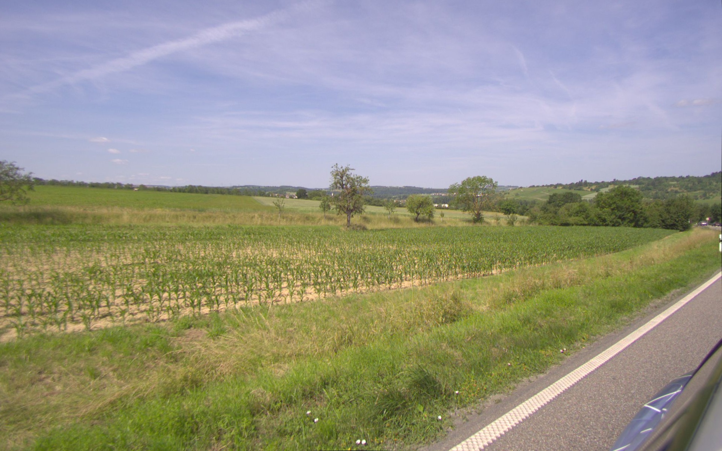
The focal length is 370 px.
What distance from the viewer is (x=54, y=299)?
6.76 meters

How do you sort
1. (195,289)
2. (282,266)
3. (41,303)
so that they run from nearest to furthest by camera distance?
1. (41,303)
2. (195,289)
3. (282,266)

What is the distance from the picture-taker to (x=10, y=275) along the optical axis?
9130 millimetres

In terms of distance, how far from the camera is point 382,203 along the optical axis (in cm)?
6695

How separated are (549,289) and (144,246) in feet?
50.3

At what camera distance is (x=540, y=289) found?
8697 millimetres

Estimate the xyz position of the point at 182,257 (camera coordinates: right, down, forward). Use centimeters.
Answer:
(-618, 125, 1330)

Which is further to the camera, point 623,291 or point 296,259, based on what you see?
point 296,259

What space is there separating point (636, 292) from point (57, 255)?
59.5ft

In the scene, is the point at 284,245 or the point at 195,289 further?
the point at 284,245

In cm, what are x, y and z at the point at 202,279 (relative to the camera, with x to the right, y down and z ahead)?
(-408, 148, 990)

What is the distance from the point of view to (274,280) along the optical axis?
10246mm

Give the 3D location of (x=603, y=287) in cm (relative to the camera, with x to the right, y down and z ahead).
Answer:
(565, 147, 852)

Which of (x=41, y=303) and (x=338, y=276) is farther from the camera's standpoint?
(x=338, y=276)

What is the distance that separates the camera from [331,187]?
38.3m

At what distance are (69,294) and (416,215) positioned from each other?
71.4m

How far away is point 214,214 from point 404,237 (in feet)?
78.5

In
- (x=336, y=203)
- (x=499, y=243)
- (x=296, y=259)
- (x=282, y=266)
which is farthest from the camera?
(x=336, y=203)

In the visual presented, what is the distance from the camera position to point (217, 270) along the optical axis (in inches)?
428

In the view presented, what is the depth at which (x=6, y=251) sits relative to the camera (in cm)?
1260

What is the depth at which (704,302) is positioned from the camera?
7.07 m

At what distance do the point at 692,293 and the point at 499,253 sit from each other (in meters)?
12.0

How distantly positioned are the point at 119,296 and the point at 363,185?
102 feet
